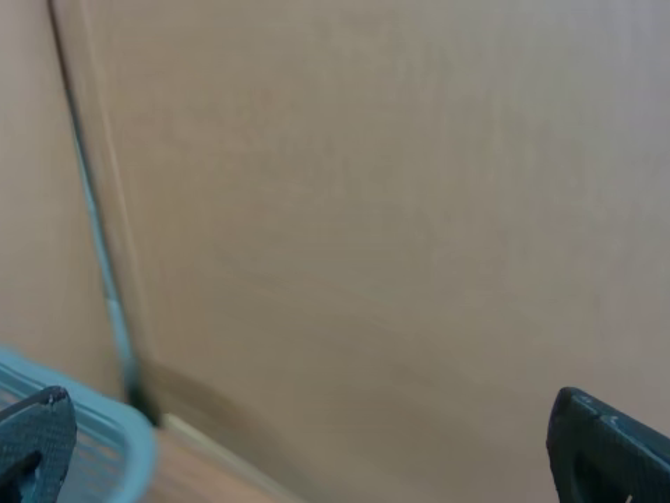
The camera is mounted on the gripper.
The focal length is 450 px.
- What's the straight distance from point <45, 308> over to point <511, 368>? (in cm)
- roughly 61 centimeters
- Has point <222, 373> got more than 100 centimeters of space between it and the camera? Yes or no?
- no
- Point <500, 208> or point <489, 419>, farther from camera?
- point <489, 419>
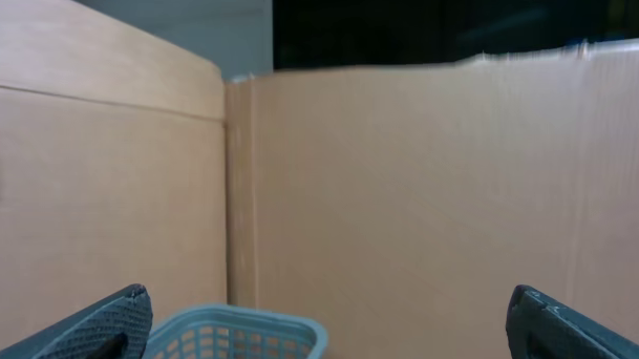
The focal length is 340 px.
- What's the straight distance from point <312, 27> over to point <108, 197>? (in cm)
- roughly 225 centimeters
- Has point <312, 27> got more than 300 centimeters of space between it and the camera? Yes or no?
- no
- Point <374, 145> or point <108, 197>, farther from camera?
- point <374, 145>
